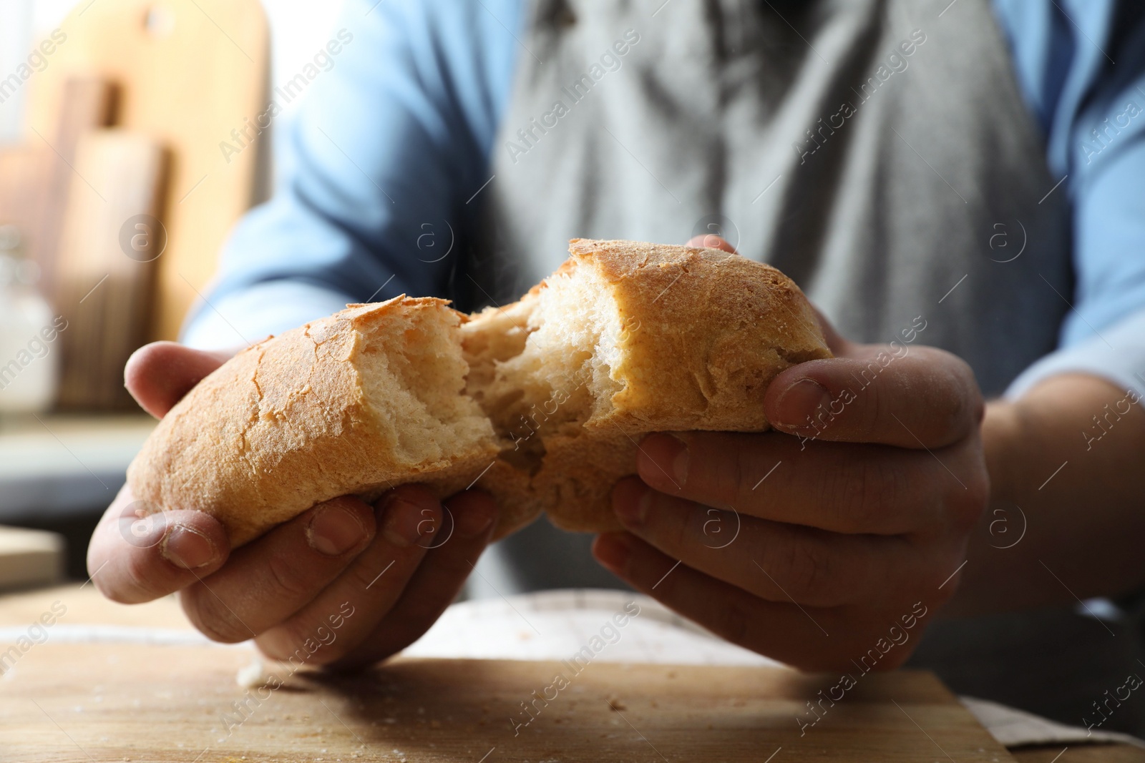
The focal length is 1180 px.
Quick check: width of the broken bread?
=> Looks like 0.074 meters.
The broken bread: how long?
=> It's 0.218 meters long.
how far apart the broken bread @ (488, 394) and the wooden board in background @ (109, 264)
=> They're about 0.564 meters apart.
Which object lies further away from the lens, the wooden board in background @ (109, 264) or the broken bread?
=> That's the wooden board in background.
